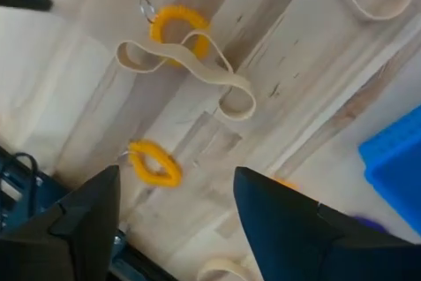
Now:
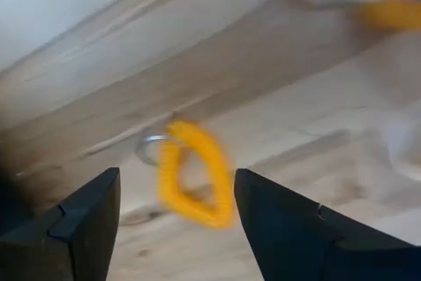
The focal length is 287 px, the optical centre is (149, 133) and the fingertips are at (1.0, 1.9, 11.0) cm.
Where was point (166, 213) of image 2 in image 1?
[154, 188]
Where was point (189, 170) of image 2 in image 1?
[150, 162]
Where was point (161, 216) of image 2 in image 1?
[153, 191]
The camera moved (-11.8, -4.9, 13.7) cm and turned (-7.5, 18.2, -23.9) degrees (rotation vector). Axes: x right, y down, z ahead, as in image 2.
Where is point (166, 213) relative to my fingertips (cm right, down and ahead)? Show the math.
In image 1: (154, 188)
Lens distortion: small
With the camera's turn undone = (154, 188) rotated by (7.5, -18.2, 23.9) degrees = (47, 130)
Parallax in x = 47 - 166 = -119 px
Pixels from centre = 47 - 149 = -102 px
Depth = (focal length × move right - pixels from centre × move ahead) / parallax = (287 × (-11.8) - (-102) × 13.7) / (-119) = (-3386.6 - (-1397.4)) / (-119) = -1989.2 / (-119) = 16.7 cm
Right of the camera = (x - centre x) × depth / focal length = (166 - 149) × 16.7 / 287 = 1.0 cm
Down from the camera = (y - centre y) × depth / focal length = (213 - 133) × 16.7 / 287 = 4.7 cm
From the fingertips = (right, down, depth) - fingertips = (1.0, 4.7, 16.7) - (1.0, 1.9, 11.0) = (0.0, 2.8, 5.7) cm
If I closed now, would that point be between the fingertips? no
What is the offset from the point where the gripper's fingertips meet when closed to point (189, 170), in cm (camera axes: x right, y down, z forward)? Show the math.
In image 1: (150, 162)
Lens distortion: small
With the camera's turn undone = (150, 162) rotated by (7.5, -18.2, 23.9) degrees = (54, 104)
Parallax in x = 54 - 189 = -135 px
Pixels from centre = 54 - 149 = -95 px
Depth = (focal length × move right - pixels from centre × move ahead) / parallax = (287 × (-11.8) - (-95) × 13.7) / (-135) = (-3386.6 - (-1301.5)) / (-135) = -2085.1 / (-135) = 15.4 cm
Right of the camera = (x - centre x) × depth / focal length = (189 - 149) × 15.4 / 287 = 2.1 cm
Down from the camera = (y - centre y) × depth / focal length = (170 - 133) × 15.4 / 287 = 2.0 cm
From the fingertips = (right, down, depth) - fingertips = (2.1, 2.0, 15.4) - (1.0, 1.9, 11.0) = (1.1, 0.1, 4.4) cm
If I closed now, would that point be between the fingertips? no
